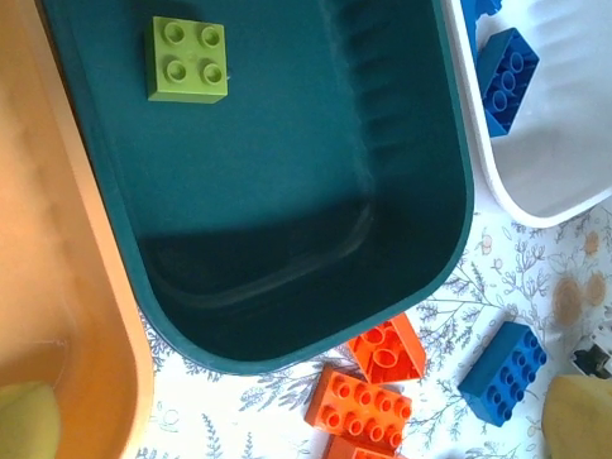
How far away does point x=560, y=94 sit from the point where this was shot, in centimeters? 35.4cm
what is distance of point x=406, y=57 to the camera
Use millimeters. 243mm
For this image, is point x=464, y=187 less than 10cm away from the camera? no
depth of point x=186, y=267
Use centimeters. 23.0cm
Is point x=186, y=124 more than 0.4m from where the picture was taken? no
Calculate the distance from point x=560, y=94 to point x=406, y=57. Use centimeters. 17.4cm
